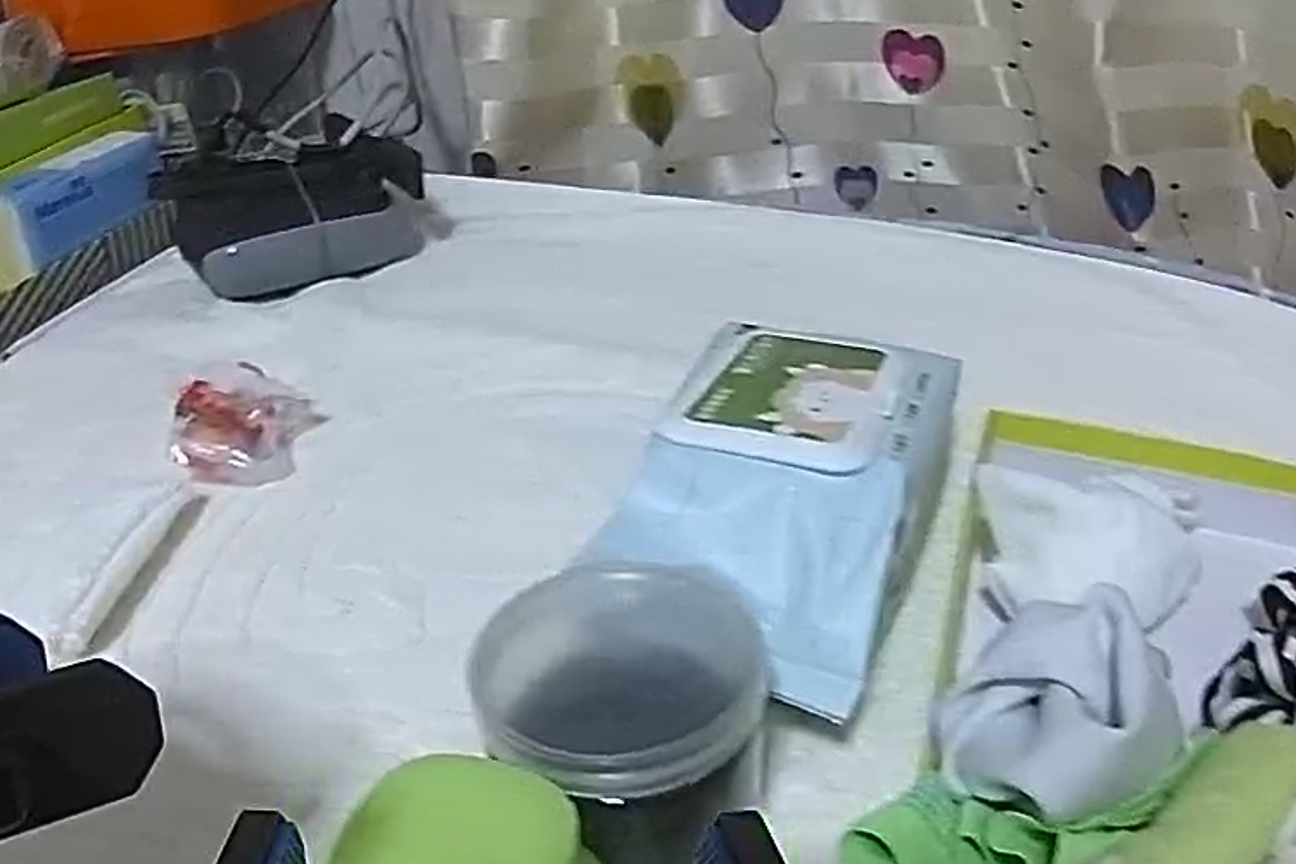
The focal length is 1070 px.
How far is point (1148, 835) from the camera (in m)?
0.181
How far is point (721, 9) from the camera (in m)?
0.675
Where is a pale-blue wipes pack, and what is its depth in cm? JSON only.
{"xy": [799, 463], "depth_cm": 28.0}
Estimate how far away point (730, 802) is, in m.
0.241
